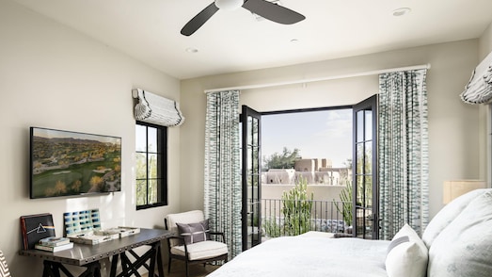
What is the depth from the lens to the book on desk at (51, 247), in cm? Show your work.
Edges: (35, 248), (73, 246)
True size across the view: about 32.7 cm
Apparent size = sqrt((73 - 35)^2 + (248 - 246)^2) = 38 px
Focal length: about 330 px
Distance from the camera = focal length * true size / apparent size = 330 * 32.7 / 38 = 284.0 cm
